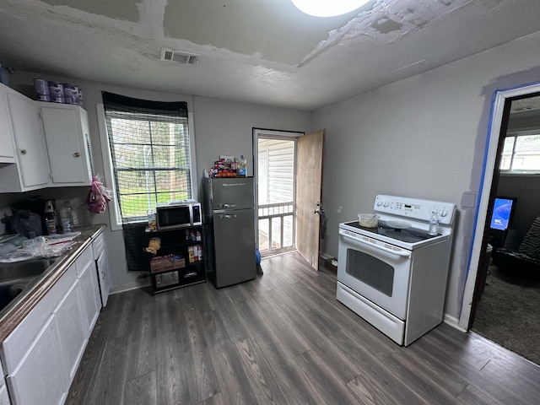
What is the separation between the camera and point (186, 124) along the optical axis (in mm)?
2771

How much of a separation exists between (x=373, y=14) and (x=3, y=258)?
2869 mm

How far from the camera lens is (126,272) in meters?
2.70

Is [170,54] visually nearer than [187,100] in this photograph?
Yes

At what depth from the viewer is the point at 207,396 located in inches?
56.4

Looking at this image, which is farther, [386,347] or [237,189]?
[237,189]

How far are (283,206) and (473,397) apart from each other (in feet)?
9.55

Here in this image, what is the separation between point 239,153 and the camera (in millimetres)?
3160

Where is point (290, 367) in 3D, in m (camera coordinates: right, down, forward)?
(0.16, 1.27, 1.65)

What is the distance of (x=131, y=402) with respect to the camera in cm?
140

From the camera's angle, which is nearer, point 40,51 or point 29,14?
point 29,14

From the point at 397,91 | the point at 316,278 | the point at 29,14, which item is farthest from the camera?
the point at 316,278

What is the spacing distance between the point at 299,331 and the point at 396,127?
2377 mm

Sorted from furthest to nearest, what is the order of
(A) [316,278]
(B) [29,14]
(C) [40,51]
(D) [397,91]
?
1. (A) [316,278]
2. (D) [397,91]
3. (C) [40,51]
4. (B) [29,14]

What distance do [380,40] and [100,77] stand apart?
8.49 feet

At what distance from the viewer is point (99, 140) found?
2391mm

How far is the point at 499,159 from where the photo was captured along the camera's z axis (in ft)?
5.64

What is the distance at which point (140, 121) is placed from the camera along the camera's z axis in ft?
8.41

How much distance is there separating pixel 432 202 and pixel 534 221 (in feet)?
8.59

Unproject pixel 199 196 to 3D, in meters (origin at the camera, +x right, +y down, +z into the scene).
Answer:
(-1.01, -0.09, 3.06)

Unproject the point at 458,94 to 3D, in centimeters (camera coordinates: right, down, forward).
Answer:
(166, -96, 189)

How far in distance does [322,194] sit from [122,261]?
2901 mm

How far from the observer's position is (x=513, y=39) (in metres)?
1.55
